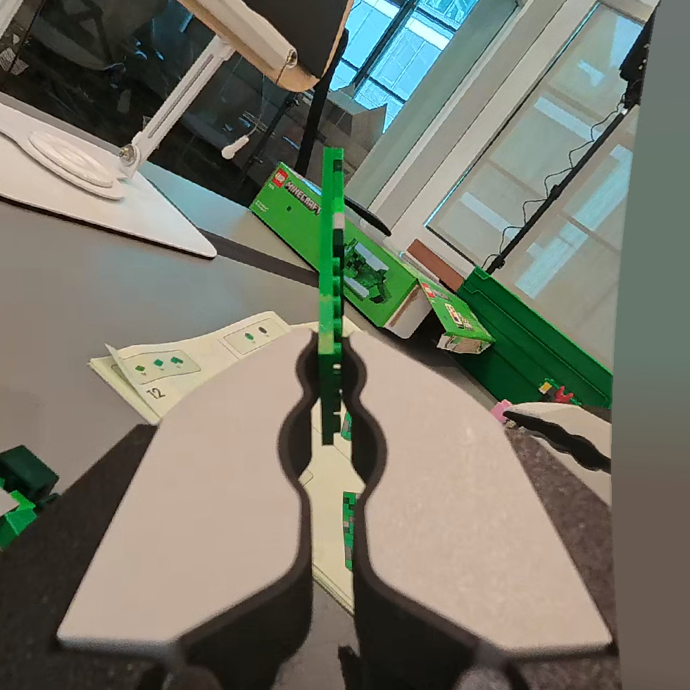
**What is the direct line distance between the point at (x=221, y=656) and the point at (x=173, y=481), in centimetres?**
~2.7 centimetres

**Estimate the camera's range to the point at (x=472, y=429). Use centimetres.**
~9.6 centimetres

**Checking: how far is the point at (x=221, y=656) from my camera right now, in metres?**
~0.064 metres

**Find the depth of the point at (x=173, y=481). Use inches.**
~3.3 inches

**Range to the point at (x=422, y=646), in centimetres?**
~6.7 centimetres

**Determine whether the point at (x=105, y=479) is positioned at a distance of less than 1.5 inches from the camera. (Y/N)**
N

